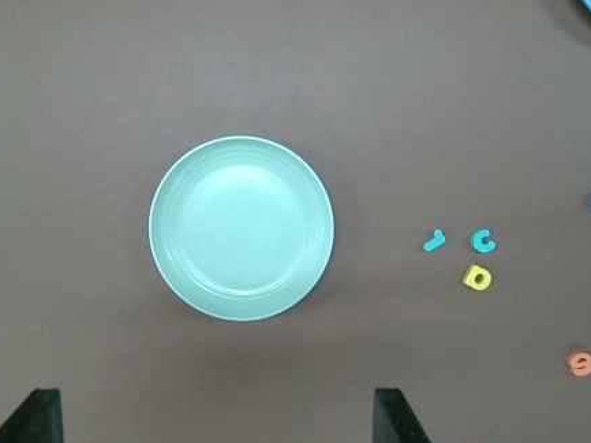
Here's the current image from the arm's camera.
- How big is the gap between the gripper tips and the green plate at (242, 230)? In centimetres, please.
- roughly 41.9 centimetres
